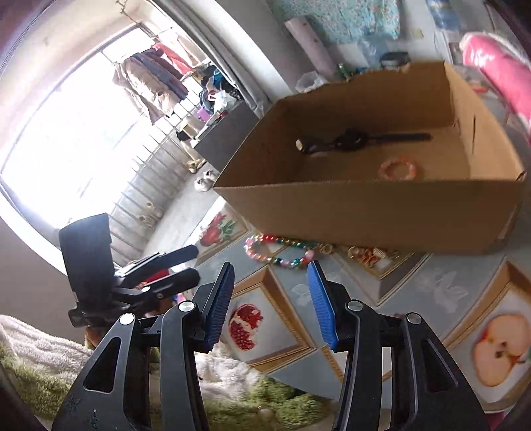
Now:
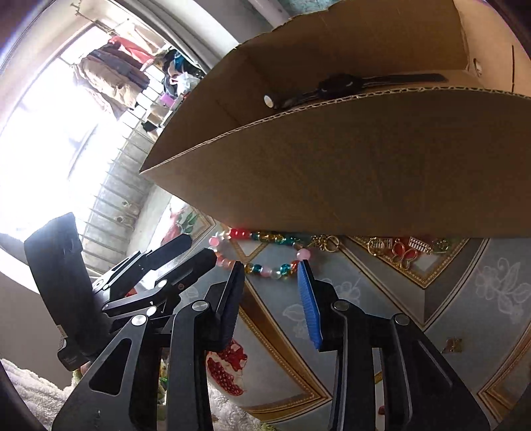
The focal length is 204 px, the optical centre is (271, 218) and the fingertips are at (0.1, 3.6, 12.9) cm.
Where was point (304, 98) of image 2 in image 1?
[325, 147]
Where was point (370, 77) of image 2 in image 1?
[375, 134]
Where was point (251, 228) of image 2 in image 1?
[278, 235]
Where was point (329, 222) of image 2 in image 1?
[330, 236]
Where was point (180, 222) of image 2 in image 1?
[220, 226]
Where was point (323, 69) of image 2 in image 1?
[342, 123]
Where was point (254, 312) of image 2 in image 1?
[272, 289]
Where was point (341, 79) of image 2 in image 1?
[353, 136]
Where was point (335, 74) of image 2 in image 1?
[350, 128]
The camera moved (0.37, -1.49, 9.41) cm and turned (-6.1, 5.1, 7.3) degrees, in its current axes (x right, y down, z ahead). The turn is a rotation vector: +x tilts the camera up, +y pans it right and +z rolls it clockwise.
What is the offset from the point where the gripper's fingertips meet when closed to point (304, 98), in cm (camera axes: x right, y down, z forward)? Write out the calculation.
Match in image 1: (325, 147)
Lens distortion: too large to triangulate
Estimated depth ≈ 21.4 cm
Right of the camera ≈ 4.0 cm
Down from the camera ≈ -14.5 cm
From the fingertips = (right, down, depth) − fingertips = (4.0, -14.5, 21.4) − (0.1, 3.6, 12.9) = (3.9, -18.1, 8.5) cm
Would closing now pinch that exact spot? no
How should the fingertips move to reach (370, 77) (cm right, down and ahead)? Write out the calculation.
Match in image 1: (375, 134)
Lens distortion: too large to triangulate
Estimated depth ≈ 17.4 cm
Right of the camera ≈ 11.5 cm
Down from the camera ≈ -16.5 cm
From the fingertips = (right, down, depth) − fingertips = (11.5, -16.5, 17.4) − (0.1, 3.6, 12.9) = (11.4, -20.1, 4.5) cm
Would closing now pinch that exact spot? no
